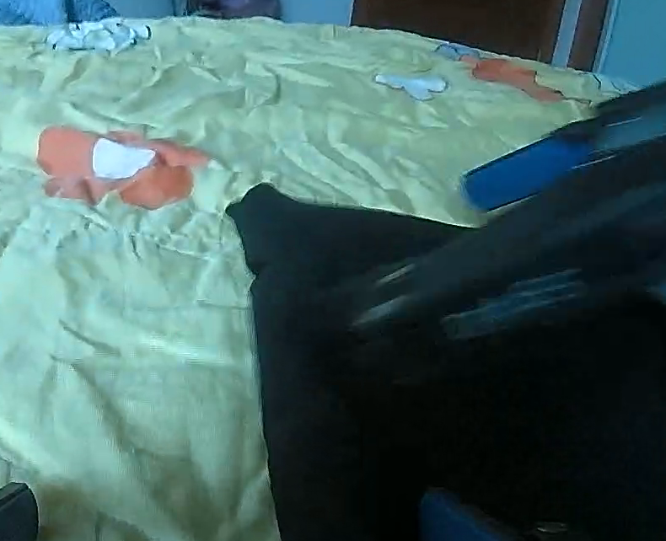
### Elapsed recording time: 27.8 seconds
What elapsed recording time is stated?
27.8 seconds

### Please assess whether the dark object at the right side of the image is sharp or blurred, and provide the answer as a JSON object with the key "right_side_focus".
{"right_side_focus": "blurred"}

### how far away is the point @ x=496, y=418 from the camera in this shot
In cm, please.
18.0 cm

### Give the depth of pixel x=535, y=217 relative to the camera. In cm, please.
14.0 cm

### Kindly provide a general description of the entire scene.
The photograph shows a wide, wrinkled yellow-green fabric with orange and white patterned shapes, apparently covering a bed. A black cloth lies over it in the lower right, and a dark object with a blue part appears blurred above the cloth. Pale blue walls and a brown wooden surface are visible in the background.

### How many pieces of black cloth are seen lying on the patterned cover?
One piece of black cloth is seen lying on the cover.

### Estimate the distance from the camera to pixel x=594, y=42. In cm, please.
148.3 cm

